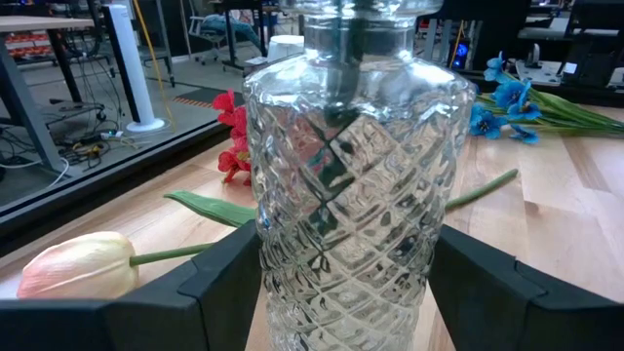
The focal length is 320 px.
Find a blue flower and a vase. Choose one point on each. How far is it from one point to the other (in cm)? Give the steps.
Blue flower: at (486, 125), depth ≈ 34.0 cm
Vase: at (358, 110), depth ≈ 5.9 cm
Offset in the image plane ≈ 18.3 cm
Depth offset = 34.0 - 5.9 = 28.1 cm
Total distance = √(offset in the image plane² + depth offset²) = √(18.3² + 28.1²) = 33.5 cm
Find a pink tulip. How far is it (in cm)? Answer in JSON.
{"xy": [81, 269], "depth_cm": 13.9}
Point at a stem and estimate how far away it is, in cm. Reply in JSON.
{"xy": [157, 256], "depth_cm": 16.1}
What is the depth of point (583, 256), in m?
0.183
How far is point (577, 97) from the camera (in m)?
0.449
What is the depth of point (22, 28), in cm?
143.6
